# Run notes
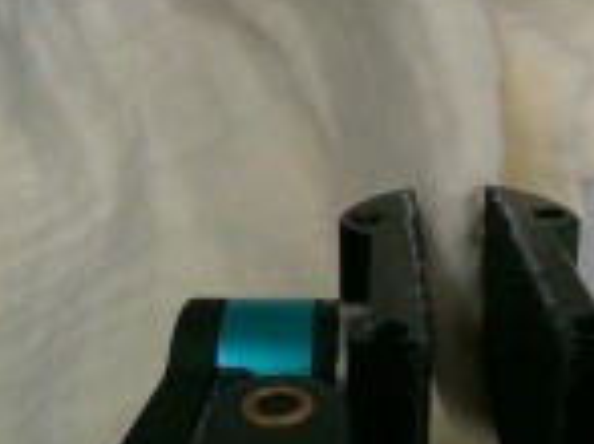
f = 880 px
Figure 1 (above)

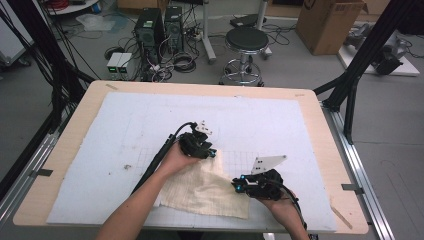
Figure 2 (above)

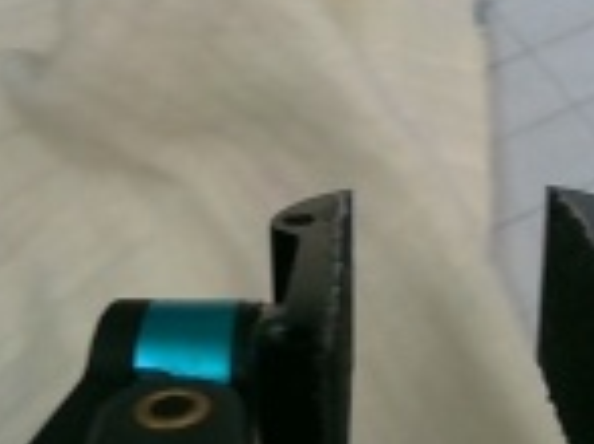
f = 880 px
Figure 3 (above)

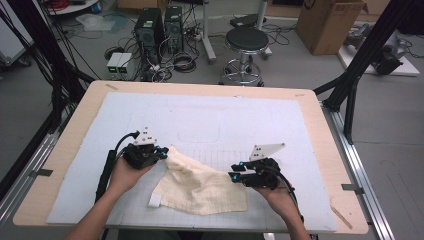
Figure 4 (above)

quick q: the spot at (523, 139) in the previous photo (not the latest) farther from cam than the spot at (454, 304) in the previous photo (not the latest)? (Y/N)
Y
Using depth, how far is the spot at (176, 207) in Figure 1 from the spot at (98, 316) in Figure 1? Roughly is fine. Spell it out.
Twenty-five millimetres
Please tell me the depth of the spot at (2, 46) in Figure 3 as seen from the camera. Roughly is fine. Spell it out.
Two hundred thirty-five millimetres
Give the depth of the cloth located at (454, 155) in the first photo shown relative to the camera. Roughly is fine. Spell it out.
One hundred twenty-eight millimetres
